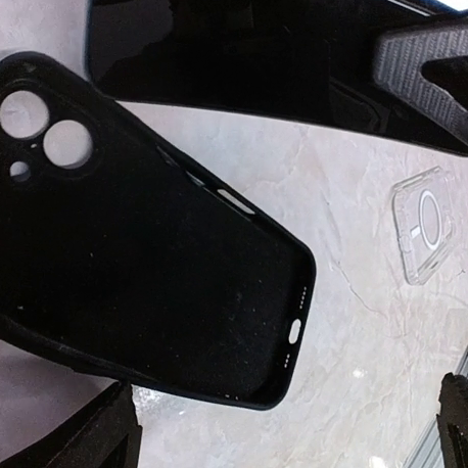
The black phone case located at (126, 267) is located 0.066 metres from the end effector's fingertips.
